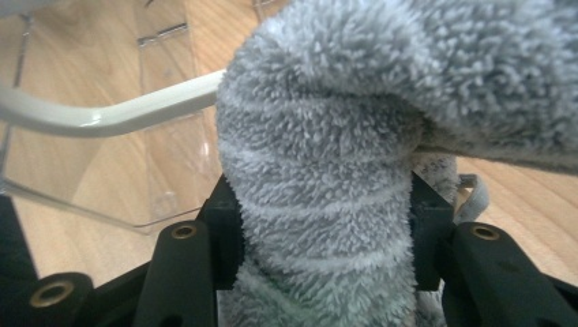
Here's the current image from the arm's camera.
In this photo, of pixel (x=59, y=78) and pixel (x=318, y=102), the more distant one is pixel (x=59, y=78).
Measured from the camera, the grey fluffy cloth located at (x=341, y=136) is 65 mm away.
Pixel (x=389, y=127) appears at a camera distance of 65 mm.
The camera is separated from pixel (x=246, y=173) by 73 mm.
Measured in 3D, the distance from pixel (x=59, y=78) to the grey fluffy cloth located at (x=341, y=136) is 267 mm.
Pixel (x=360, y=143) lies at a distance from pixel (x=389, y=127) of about 7 mm.
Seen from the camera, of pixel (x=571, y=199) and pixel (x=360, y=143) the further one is pixel (x=571, y=199).
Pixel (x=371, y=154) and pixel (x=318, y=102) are 17 mm apart.
